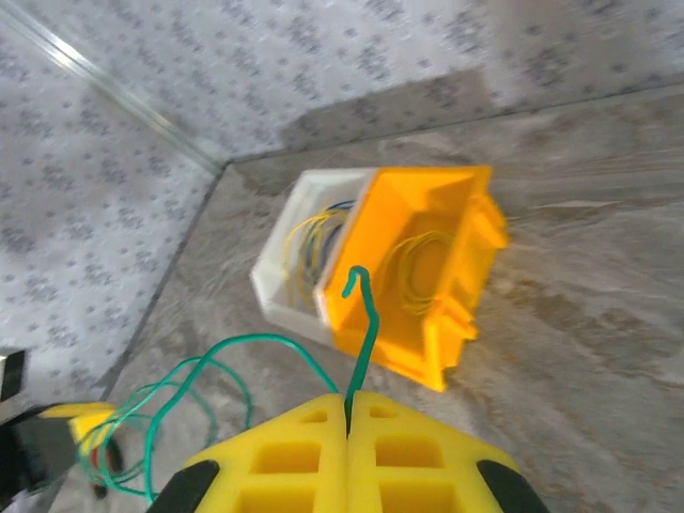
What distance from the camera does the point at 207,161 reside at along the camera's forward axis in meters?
0.864

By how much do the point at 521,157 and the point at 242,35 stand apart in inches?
14.38

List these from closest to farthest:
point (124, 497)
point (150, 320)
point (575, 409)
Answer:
point (575, 409) < point (124, 497) < point (150, 320)

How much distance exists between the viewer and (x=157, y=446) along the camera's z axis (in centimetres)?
56.4

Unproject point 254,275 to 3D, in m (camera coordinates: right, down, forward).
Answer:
(-0.100, 0.021, 0.474)

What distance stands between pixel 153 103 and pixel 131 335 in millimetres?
434

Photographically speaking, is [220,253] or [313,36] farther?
[220,253]

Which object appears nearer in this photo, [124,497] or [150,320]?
[124,497]

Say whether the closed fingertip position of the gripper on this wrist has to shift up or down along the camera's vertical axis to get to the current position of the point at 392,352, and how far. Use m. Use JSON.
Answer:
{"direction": "down", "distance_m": 0.046}

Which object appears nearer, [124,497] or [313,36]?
[313,36]

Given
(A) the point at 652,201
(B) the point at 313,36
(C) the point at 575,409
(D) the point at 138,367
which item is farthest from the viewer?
(D) the point at 138,367

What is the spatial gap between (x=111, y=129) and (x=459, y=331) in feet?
2.337

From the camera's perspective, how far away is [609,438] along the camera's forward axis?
273mm

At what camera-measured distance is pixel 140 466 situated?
563 millimetres

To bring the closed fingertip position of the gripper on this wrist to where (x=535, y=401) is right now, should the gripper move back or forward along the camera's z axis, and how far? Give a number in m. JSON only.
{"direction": "forward", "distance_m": 0.217}

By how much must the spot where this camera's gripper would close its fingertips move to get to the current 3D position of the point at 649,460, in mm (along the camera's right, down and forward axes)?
(189, 91, 164)

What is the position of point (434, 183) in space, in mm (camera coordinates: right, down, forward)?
(84, -68, 384)

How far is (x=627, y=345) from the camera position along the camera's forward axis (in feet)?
0.954

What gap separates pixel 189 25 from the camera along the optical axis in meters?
0.532

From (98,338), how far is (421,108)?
671 mm

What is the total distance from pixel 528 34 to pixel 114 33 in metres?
0.565

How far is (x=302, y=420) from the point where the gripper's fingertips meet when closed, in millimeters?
18

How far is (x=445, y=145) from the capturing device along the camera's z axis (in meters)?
0.493

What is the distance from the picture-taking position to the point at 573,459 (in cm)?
28.1

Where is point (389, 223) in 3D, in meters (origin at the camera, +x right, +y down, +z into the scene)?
(0.048, -0.034, 0.432)

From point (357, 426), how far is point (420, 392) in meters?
0.316

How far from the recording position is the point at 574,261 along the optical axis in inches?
13.41
